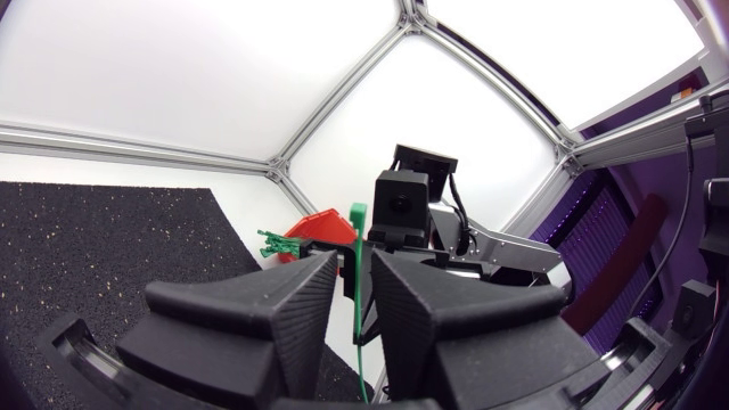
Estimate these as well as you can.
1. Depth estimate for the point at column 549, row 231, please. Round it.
It's roughly 2.09 m from the lens.
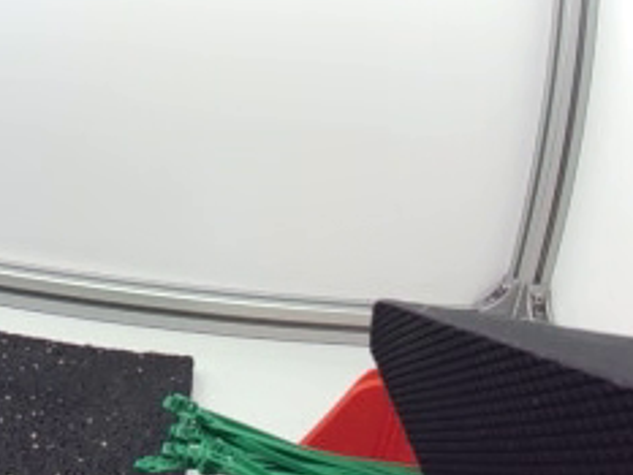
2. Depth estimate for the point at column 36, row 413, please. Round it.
It's roughly 0.41 m from the lens.
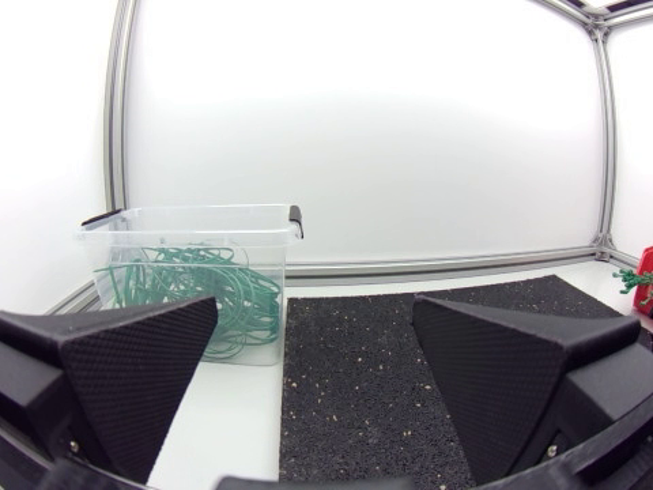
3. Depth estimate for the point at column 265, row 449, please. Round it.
It's roughly 0.23 m from the lens.
